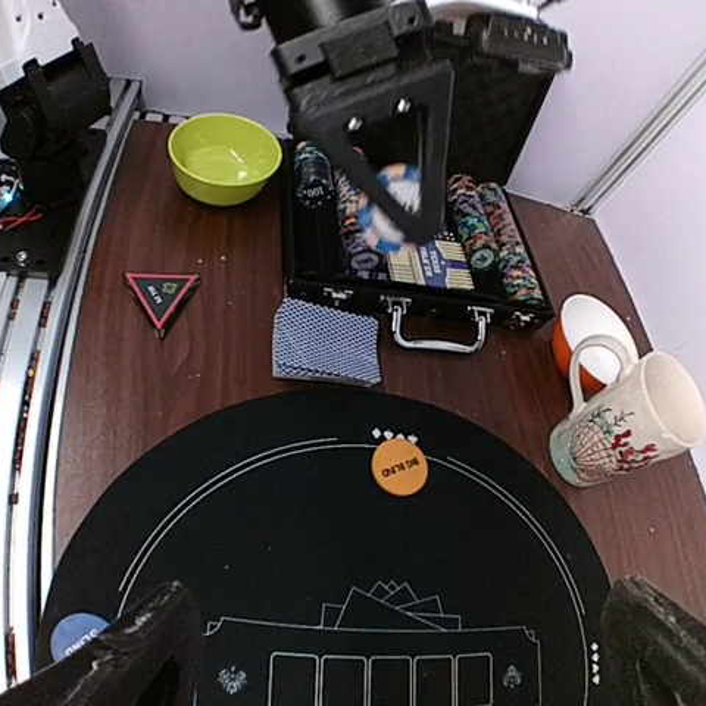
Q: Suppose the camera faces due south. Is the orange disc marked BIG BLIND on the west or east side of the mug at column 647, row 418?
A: east
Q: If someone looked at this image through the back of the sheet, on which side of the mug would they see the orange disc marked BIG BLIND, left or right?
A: right
